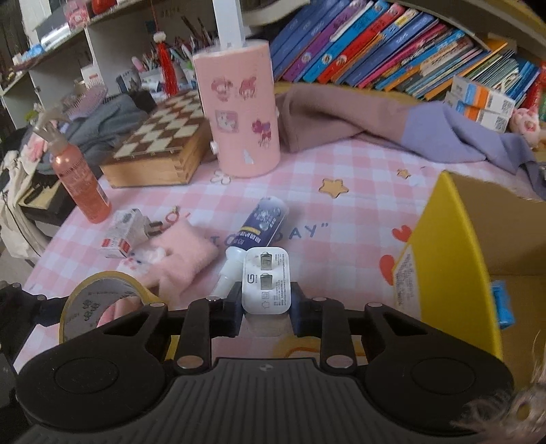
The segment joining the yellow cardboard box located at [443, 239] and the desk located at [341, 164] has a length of 22.7 cm.
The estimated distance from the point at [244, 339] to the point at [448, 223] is 17.1 cm.
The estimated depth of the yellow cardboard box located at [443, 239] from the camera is 12.4 cm.
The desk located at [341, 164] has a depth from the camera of 33.0 cm.
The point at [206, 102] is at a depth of 25.7 cm.
